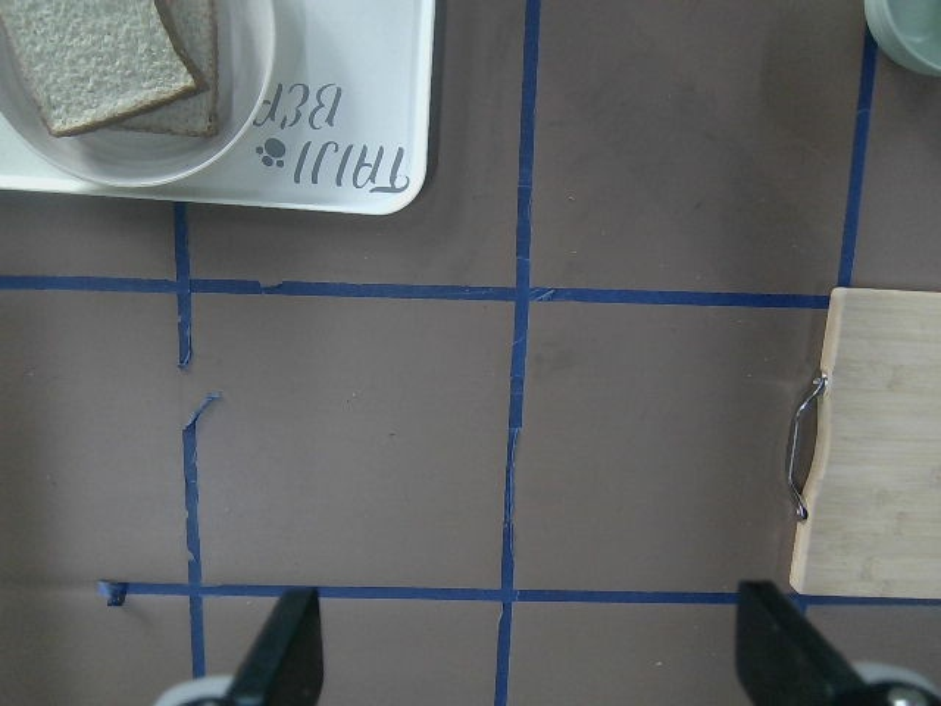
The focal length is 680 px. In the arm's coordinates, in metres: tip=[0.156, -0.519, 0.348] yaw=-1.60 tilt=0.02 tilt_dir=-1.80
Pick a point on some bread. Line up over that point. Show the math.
Bread: pixel (99, 62)
Where the gripper would land: (481, 377)
Offset right in the image ≈ -0.238 m
Offset up in the image ≈ 0.213 m
Image right, in the arm's axes = (cos(yaw), sin(yaw)) = (cos(-1.60), sin(-1.60)) = (-0.029, -1.000)
Image up, in the arm's axes = (-sin(yaw), cos(yaw)) = (1.000, -0.029)
Move = offset right · image right + offset up · image up = -0.238 · (-0.029, -1.000) + 0.213 · (1.000, -0.029) = (0.220, 0.232) m
New position = tip + move = (0.156, -0.519) + (0.220, 0.232) = (0.376, -0.287) m
Distance to move = √(0.220² + 0.232²) = 0.320 m
Already lined up (within 0.02 m)? 0.320 ≥ 0.02, so no
